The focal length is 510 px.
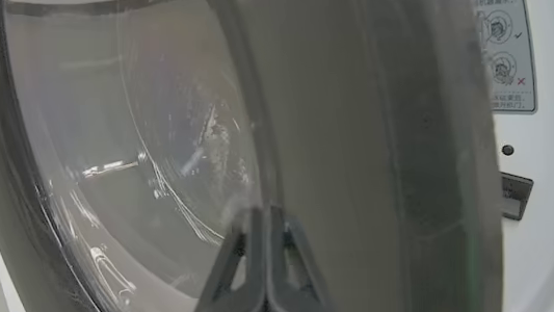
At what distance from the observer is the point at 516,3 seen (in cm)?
19.6

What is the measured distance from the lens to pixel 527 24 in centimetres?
19.6

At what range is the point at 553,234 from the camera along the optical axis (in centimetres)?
20.9

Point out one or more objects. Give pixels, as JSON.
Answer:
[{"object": "door", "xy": [332, 77]}]

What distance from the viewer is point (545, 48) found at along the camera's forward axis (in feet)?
0.636

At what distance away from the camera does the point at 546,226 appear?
0.210m
